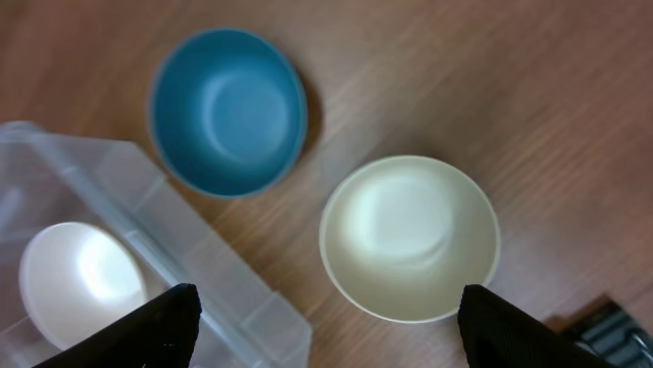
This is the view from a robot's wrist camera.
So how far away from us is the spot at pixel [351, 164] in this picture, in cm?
38.3 centimetres.

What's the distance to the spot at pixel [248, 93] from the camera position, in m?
0.387 metres.

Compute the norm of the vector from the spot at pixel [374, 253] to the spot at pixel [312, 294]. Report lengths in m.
0.098 metres.

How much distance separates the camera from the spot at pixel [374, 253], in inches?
15.4 inches.

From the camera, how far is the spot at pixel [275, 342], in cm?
38.7 centimetres.

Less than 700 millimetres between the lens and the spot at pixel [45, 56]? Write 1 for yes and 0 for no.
1

